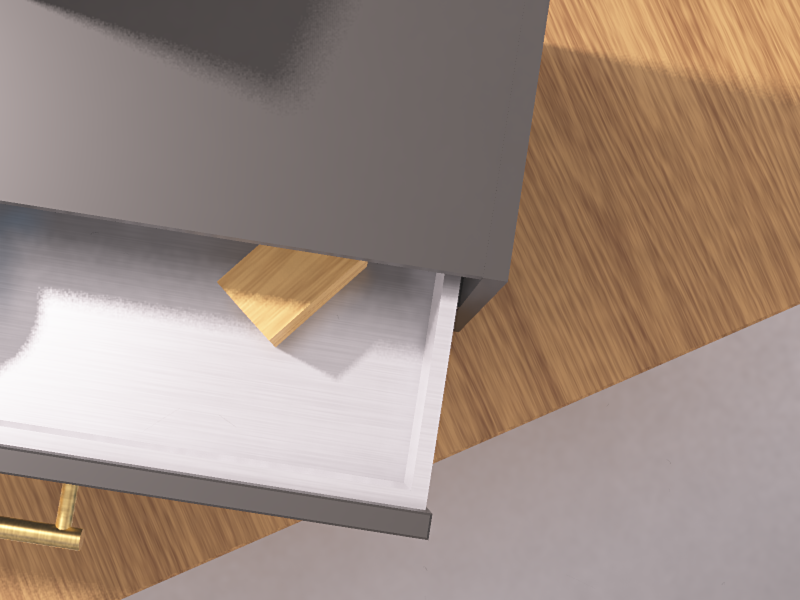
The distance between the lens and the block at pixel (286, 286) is 741 millimeters.
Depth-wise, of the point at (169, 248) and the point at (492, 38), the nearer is the point at (492, 38).
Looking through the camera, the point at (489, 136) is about 657 millimeters away.
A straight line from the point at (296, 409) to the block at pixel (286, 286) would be 84 millimeters long.
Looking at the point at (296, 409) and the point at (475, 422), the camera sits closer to the point at (296, 409).
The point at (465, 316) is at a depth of 848 millimeters.
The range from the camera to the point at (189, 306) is 797 millimeters.
